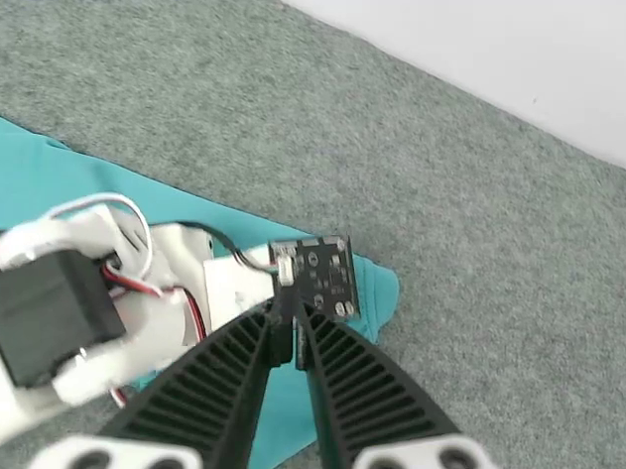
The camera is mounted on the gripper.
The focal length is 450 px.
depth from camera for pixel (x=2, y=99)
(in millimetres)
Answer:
Roughly 319 millimetres from the viewpoint.
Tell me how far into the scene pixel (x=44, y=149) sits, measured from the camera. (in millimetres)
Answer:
Roughly 318 millimetres from the viewpoint.
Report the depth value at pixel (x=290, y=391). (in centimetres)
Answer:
Roughly 32.5 centimetres from the viewpoint.
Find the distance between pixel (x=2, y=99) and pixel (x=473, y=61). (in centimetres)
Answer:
My estimate is 41.5 centimetres.
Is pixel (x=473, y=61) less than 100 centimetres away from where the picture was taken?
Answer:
Yes.
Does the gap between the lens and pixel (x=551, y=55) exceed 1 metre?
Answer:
No.
